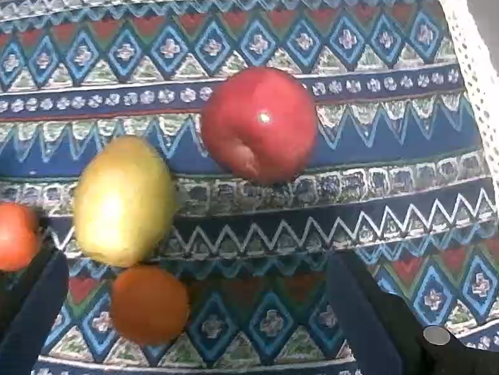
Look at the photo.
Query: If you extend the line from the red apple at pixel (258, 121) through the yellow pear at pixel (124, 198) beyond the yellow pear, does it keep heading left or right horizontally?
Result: left
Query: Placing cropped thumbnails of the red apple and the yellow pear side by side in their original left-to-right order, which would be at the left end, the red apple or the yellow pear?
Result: the yellow pear
